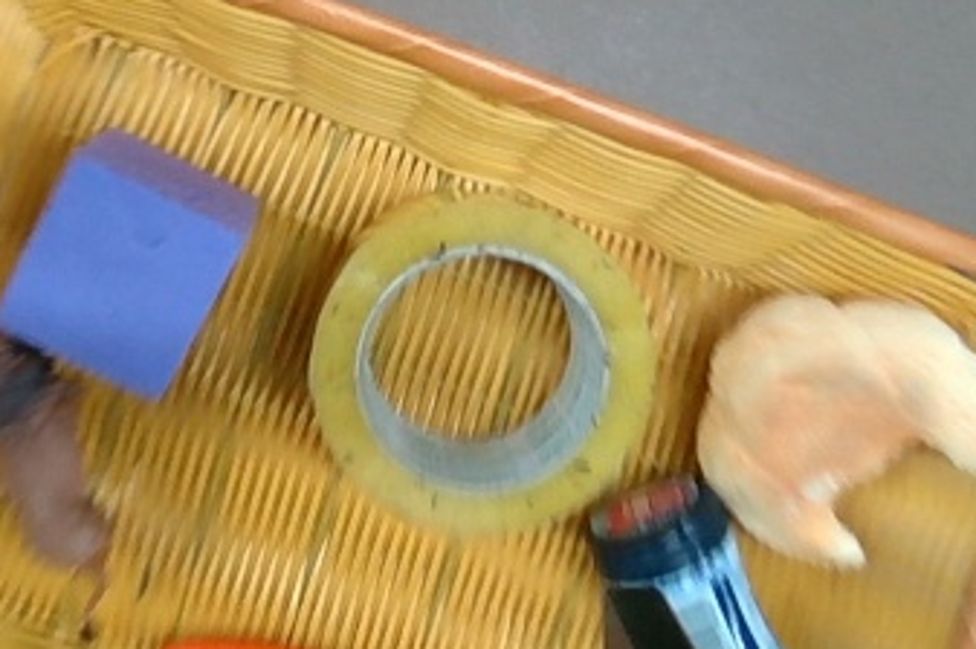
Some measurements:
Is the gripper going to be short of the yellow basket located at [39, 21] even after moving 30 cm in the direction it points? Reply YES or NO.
NO.
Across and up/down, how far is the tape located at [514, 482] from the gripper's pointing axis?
Right 66 mm, down 57 mm.
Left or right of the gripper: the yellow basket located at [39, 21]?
Left.
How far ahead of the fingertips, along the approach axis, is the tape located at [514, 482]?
200 mm.
